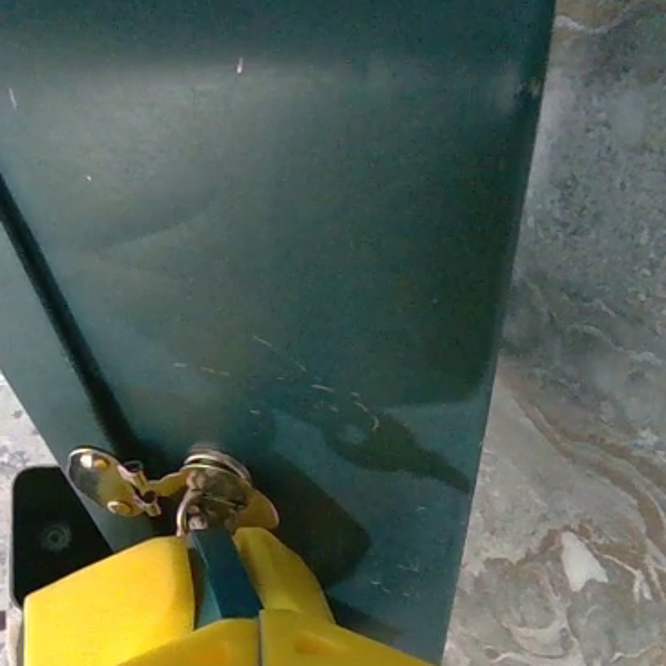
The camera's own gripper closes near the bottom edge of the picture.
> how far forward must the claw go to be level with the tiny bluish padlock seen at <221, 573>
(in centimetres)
About 1.0 centimetres, forward only.
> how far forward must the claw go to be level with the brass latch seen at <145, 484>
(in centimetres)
About 3.0 centimetres, forward only.
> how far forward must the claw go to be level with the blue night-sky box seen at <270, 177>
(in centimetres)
About 0.5 centimetres, forward only.
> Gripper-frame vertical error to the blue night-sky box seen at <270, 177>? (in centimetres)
Move 6.0 centimetres up.
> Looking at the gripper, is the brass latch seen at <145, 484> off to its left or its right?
Left, no doubt.
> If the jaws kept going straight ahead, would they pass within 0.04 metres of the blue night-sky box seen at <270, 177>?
No
